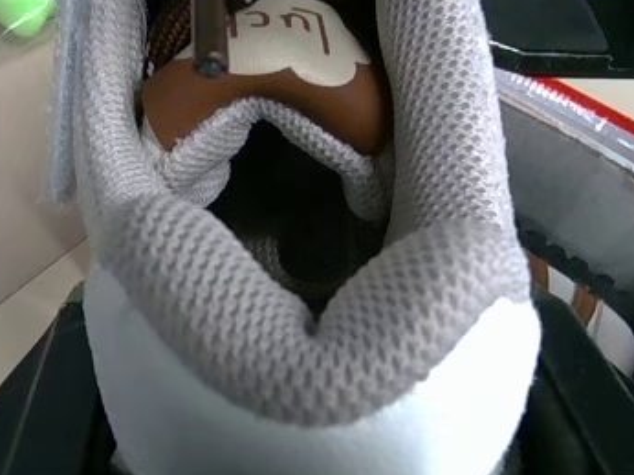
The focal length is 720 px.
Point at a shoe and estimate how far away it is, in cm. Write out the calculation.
Position in the image: (312, 321)
Edges: (94, 254), (506, 180)
Size in pixels = √((506 − 94)² + (254 − 180)²) = 419 px
Physical size ≈ 3.8 cm
Depth = focal length × physical size ÷ size in pixels = 720 × 3.8 ÷ 419 = 6.5 cm
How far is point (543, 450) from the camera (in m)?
0.07
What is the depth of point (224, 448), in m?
0.06
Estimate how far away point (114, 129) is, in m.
0.07
